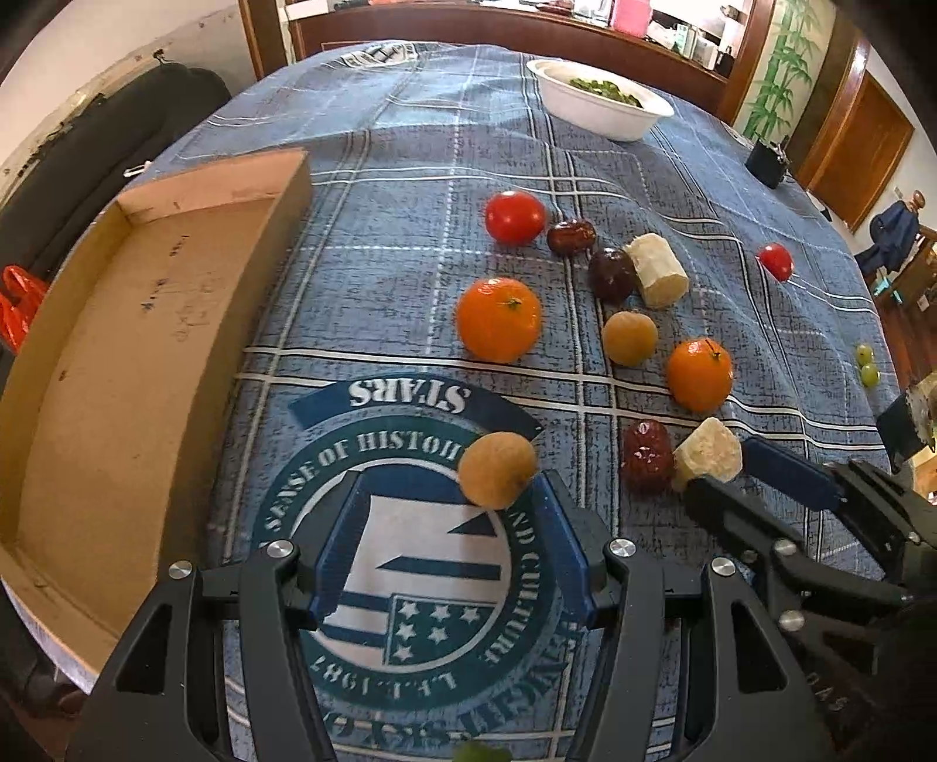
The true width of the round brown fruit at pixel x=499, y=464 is 0.024 metres.
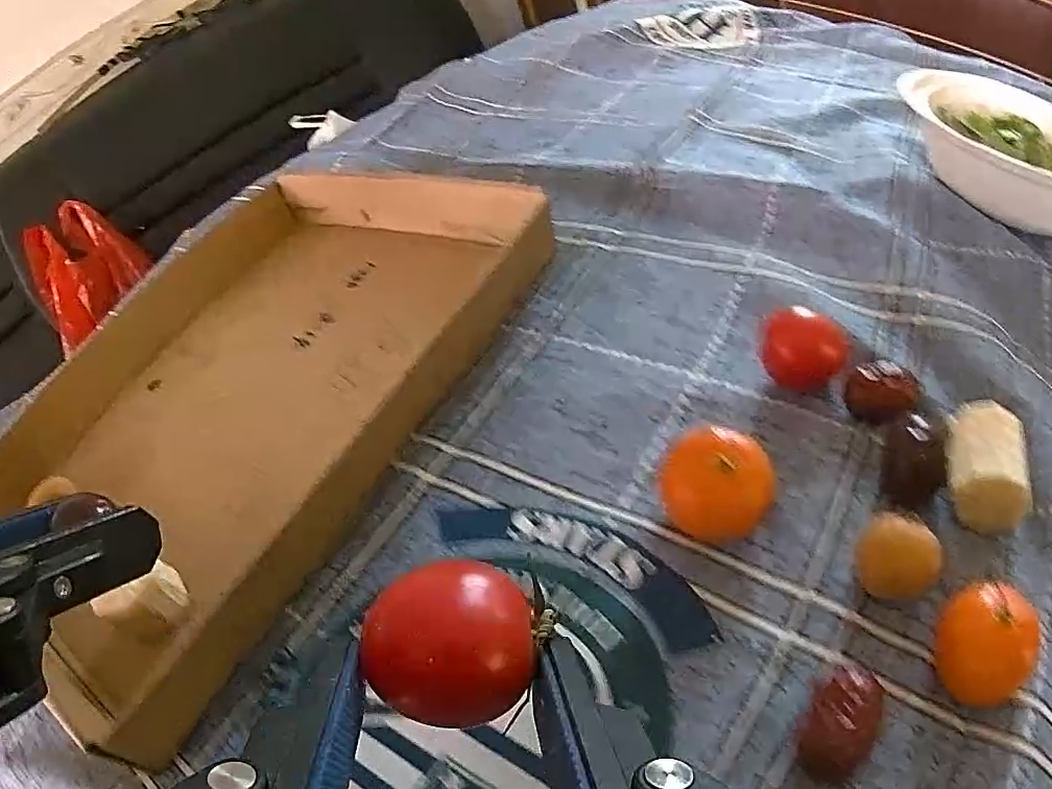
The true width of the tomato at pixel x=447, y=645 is 0.031 metres.
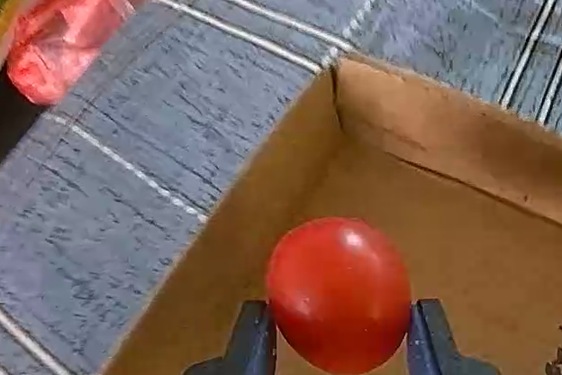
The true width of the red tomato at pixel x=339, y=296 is 0.029 metres.
